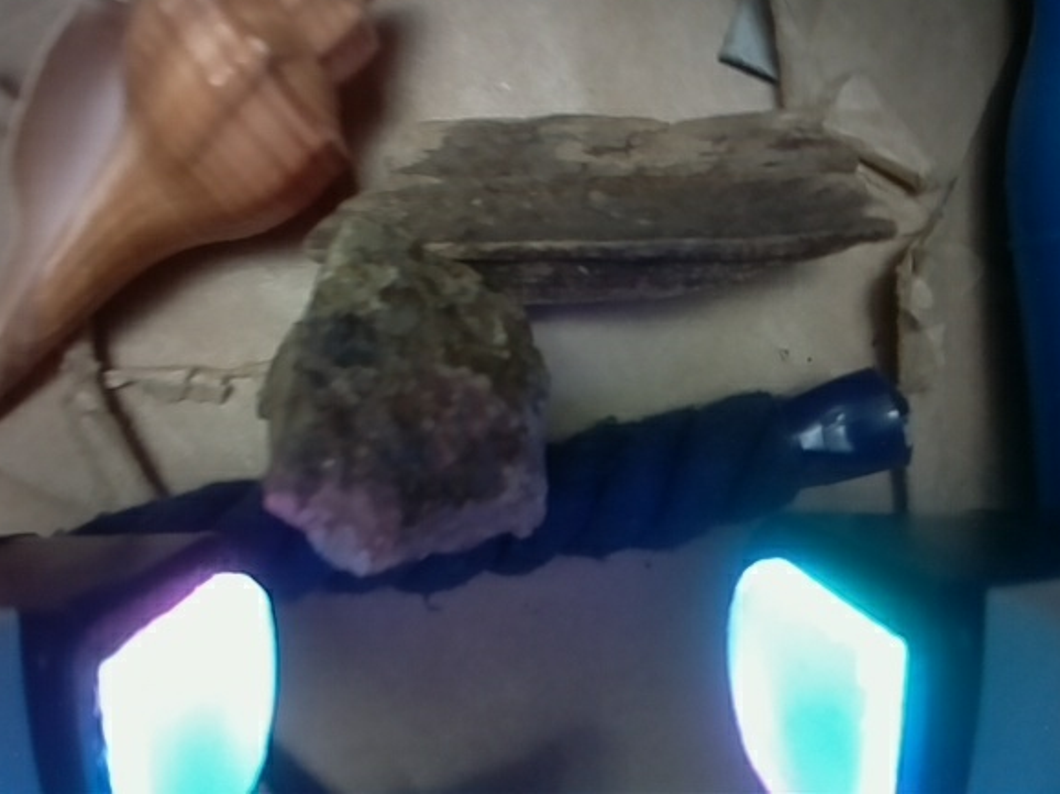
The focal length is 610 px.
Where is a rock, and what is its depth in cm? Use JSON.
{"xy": [404, 398], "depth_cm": 5.5}
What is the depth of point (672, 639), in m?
0.087
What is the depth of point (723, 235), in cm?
6.5
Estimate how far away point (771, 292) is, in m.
0.082
